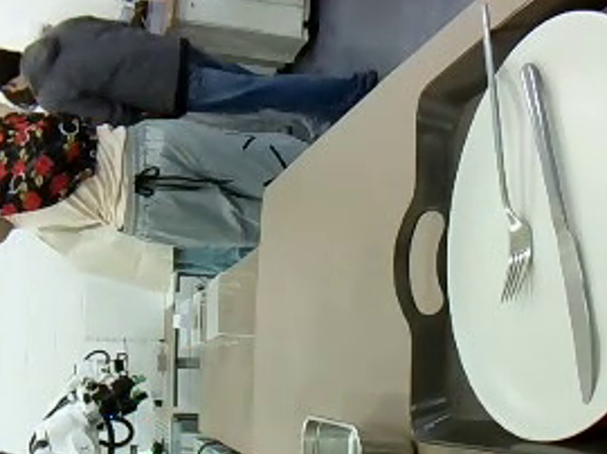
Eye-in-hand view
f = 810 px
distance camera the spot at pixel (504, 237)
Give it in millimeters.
around 540 millimeters
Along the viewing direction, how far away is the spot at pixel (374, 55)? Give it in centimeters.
around 366.4 centimeters
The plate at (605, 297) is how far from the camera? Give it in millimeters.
around 422 millimeters
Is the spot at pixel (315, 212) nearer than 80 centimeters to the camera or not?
nope
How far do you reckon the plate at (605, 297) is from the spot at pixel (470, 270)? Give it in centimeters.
around 15.8 centimeters
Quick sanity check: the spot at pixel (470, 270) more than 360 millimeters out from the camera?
yep
